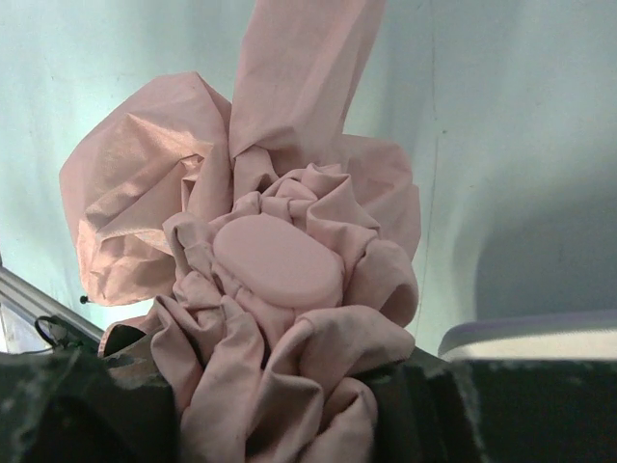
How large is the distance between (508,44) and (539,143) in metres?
0.049

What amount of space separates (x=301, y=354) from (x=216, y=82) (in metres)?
0.281

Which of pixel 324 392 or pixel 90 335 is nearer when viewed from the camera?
pixel 324 392

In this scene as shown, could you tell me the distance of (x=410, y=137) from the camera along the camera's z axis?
24.1 centimetres

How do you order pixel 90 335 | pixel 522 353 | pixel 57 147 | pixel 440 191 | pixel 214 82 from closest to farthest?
pixel 522 353
pixel 440 191
pixel 214 82
pixel 57 147
pixel 90 335

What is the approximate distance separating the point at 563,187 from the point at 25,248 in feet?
2.222

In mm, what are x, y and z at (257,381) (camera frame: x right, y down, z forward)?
(-9, 25, 68)

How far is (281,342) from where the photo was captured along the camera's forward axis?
0.228 ft

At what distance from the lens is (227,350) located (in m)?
0.071

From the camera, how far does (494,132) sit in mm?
217

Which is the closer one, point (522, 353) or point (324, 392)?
point (324, 392)

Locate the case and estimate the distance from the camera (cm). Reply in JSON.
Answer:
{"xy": [556, 338], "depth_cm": 18.4}

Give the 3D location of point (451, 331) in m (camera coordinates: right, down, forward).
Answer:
(0.072, 0.050, 0.215)

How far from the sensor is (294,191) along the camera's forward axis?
97mm

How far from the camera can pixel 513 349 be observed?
19.7cm

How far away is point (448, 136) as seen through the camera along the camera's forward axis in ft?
0.753

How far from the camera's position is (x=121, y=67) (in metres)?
0.365

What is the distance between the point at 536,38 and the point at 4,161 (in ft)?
2.148
